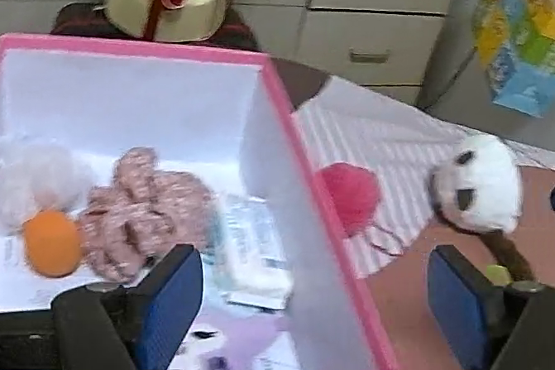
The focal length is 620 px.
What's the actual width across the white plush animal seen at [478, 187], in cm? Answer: It measures about 7.8 centimeters.
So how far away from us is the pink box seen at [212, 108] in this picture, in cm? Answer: Maybe 48.6 centimeters.
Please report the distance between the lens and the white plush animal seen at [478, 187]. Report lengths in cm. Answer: 49.4 centimeters or so.
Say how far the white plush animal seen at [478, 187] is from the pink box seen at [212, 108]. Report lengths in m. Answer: They're about 0.226 meters apart.
